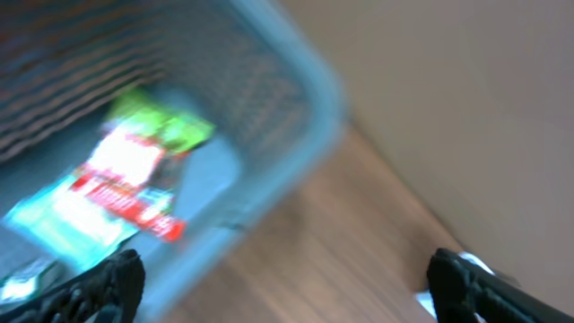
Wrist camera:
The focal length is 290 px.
Quick one: lateral offset from the jaws to the green packet at 180,130 in centimetres? Positive means left.
Answer:
16.7
How much distance separates the camera from the green packet at 180,130 in centimetres?
Answer:
45.2
